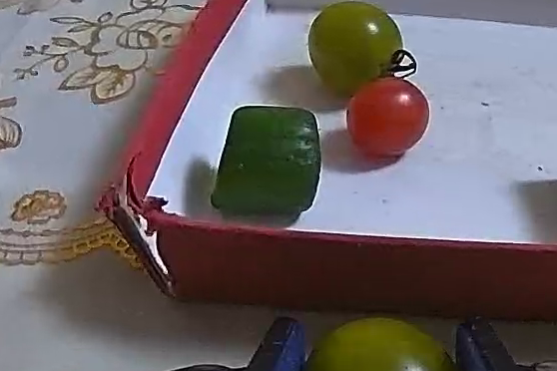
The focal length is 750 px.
Camera's view: is rightward or leftward the way to push the red cherry tomato near <386, 118> so it ends up touching the green cucumber chunk?
Leftward.
To push the green cucumber chunk toward the red cherry tomato near <386, 118>, should I put my hand on the left or right side of the green cucumber chunk, as seen from the camera?
Left.
